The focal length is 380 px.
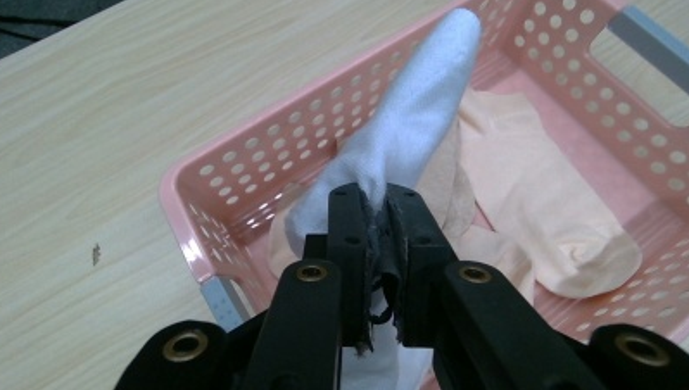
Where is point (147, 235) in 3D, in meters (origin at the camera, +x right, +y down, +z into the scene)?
(-0.147, 0.030, 0.276)

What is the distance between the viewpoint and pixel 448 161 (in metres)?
0.257

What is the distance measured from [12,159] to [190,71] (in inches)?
6.28

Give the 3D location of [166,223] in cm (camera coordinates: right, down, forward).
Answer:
(-13.3, 2.1, 27.9)

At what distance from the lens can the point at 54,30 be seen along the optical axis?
1.199m

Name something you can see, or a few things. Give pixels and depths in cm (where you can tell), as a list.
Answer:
- white sock (415,119)
- pink basket (233,171): 23.3 cm

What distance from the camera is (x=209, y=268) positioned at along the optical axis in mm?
182

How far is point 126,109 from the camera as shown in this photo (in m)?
0.314

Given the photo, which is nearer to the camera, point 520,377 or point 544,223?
point 520,377

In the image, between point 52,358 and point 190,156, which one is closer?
point 190,156

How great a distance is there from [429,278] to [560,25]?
27.1 cm

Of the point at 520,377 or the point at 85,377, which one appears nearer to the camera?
the point at 520,377

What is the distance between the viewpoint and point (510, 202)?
0.271 meters

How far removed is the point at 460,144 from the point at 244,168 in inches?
6.34

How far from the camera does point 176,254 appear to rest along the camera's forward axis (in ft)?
0.888

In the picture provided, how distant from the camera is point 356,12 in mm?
343

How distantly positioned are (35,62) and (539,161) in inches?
17.31

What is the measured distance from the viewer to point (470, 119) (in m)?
0.290
